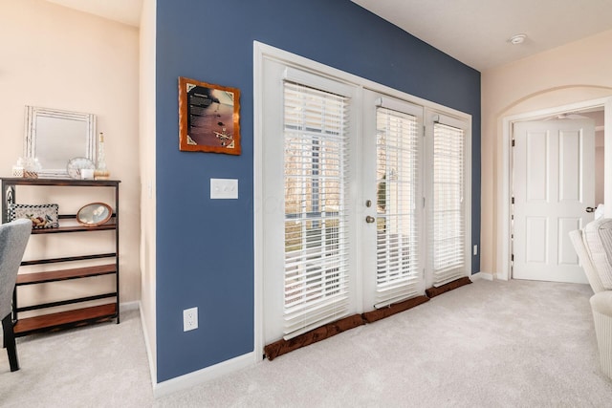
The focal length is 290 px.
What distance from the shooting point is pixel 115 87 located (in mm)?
2686

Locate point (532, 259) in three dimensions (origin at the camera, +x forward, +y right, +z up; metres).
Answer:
(3.80, 2.94, -0.72)

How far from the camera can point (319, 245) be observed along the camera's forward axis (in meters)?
2.25

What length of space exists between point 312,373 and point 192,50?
2062mm

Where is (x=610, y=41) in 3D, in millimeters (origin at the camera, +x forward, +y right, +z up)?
(2914, 3040, 1623)

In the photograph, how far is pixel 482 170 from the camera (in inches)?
154

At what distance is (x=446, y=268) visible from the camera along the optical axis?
3359mm

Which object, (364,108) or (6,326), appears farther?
(364,108)

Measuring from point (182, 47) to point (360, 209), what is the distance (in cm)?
171

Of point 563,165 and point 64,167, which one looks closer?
point 64,167

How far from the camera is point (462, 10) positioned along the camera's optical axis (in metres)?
2.55

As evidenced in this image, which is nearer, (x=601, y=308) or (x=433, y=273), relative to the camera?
(x=601, y=308)

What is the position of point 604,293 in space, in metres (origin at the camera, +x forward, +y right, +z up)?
(1.74, 1.78, -0.54)

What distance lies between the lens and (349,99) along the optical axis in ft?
7.93

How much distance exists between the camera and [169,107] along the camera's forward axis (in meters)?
1.64

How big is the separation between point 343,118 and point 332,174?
49 cm

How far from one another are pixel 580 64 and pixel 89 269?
528 cm

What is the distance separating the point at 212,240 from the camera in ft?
5.84

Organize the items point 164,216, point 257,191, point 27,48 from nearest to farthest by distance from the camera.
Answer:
point 164,216 → point 257,191 → point 27,48

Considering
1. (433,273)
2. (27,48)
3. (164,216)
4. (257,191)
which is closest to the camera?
(164,216)

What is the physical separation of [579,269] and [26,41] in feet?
20.1

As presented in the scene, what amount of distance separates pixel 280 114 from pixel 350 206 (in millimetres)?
939

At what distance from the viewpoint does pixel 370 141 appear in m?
2.57
